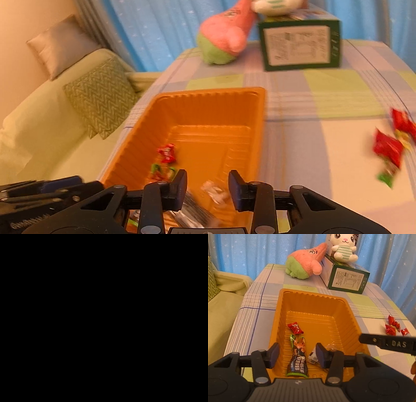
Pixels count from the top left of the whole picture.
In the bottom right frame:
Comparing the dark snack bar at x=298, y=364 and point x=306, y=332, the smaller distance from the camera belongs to the dark snack bar at x=298, y=364.
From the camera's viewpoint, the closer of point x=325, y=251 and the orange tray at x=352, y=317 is the orange tray at x=352, y=317.
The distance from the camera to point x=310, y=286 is 55.0cm.
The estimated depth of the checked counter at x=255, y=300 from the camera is 38.8cm.
